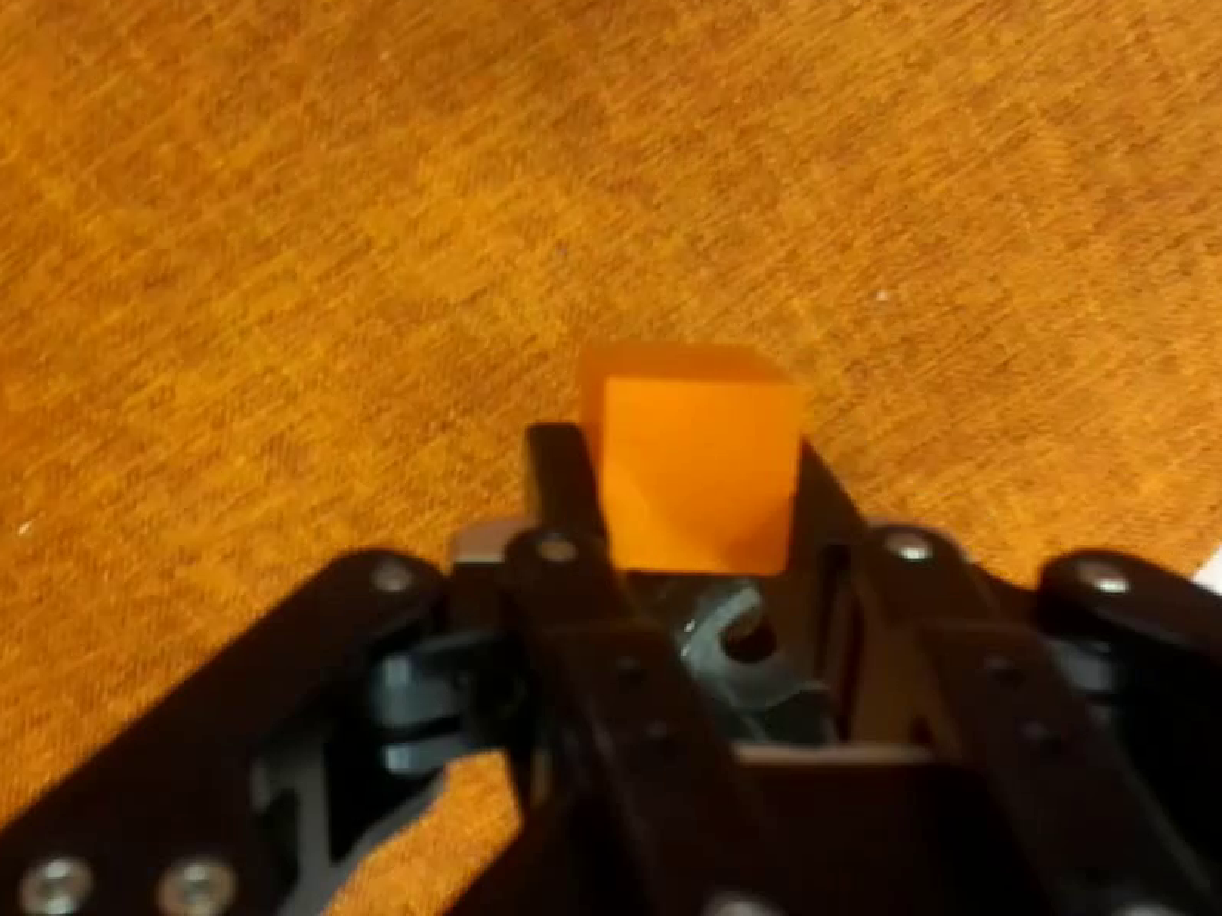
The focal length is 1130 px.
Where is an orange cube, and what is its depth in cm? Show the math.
Pixel: (691, 416)
Edges: (594, 459), (797, 459)
Apparent span = 797 - 594 = 203 px
Real span: about 2.7 cm
Depth = focal length * real span / apparent span = 1130 * 2.7 / 203 = 15.0 cm
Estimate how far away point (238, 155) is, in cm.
22.4
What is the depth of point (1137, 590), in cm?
11.8
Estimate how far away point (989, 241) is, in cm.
25.2
